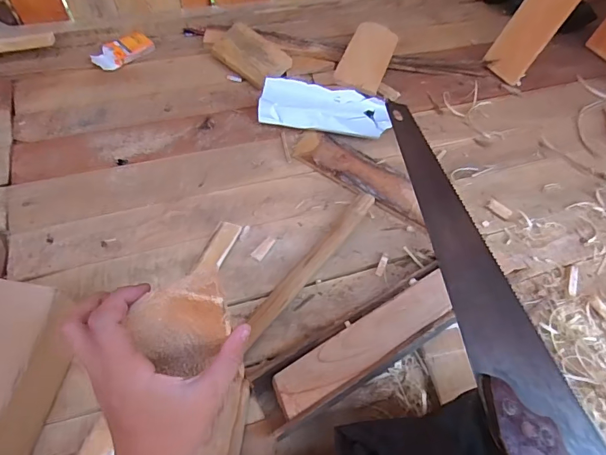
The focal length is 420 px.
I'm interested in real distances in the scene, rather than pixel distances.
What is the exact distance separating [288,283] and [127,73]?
0.569 meters

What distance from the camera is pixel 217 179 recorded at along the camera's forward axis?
74.8cm

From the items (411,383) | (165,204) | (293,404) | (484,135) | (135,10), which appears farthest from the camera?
(135,10)

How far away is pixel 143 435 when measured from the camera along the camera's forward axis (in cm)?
28.2

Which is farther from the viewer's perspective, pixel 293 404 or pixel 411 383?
pixel 411 383

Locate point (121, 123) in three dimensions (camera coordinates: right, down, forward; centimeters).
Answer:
(-34.4, -19.7, 80.4)

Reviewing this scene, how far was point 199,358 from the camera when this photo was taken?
33.2 centimetres

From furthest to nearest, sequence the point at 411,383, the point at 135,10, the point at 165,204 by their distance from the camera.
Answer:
the point at 135,10 → the point at 165,204 → the point at 411,383

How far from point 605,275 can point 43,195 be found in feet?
3.088

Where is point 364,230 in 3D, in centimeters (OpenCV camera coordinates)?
(10.4, 0.5, 71.8)

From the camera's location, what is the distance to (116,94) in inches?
33.05

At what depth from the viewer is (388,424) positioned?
456mm

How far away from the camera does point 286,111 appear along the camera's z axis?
2.615 ft

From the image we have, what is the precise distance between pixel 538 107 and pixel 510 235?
1.150 ft

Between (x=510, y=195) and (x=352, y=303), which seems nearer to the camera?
(x=352, y=303)

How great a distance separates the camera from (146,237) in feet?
2.230

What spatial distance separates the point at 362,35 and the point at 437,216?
597 mm

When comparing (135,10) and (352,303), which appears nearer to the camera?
(352,303)

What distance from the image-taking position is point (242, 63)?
88.4 centimetres

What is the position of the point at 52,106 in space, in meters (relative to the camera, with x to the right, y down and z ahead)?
(-0.480, -0.232, 0.813)

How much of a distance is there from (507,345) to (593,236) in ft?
1.478

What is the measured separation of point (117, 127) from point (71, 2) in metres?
0.322

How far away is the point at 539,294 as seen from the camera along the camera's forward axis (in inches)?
26.48
